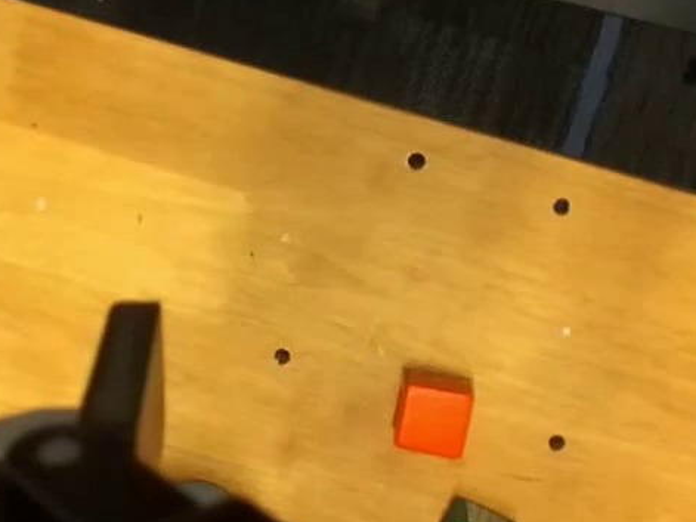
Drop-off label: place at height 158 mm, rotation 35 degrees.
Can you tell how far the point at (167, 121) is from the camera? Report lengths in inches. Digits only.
23.3
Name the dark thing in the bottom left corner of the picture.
Part of the gripper
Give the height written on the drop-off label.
158 mm
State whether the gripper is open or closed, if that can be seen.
I can't tell for sure, because only part of the gripper is clearly visible.
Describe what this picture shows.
A wrist camera looks down at a light wooden surface with dark round holes, a bright orange-red cube, part of a dark greenish object at the bottom edge, and a dark gripper part at the lower left.
